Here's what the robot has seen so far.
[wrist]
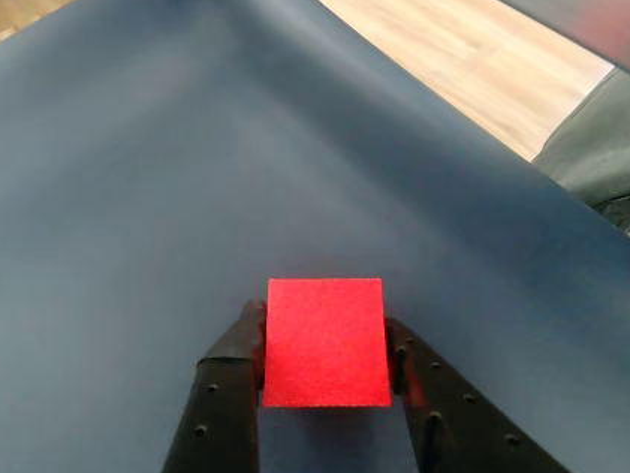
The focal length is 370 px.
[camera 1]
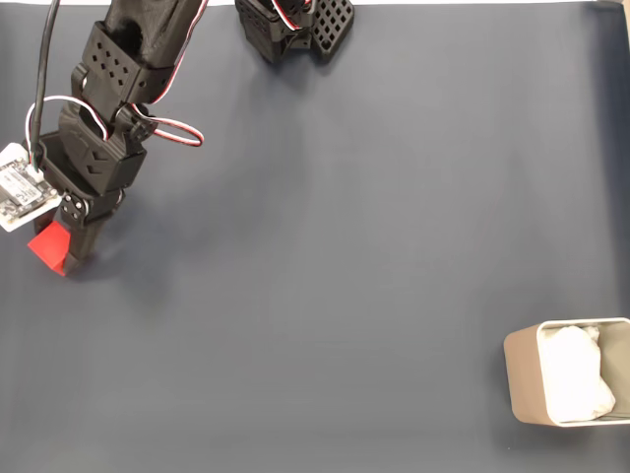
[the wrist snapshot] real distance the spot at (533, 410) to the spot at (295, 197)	5 inches
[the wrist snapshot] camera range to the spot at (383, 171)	7 inches
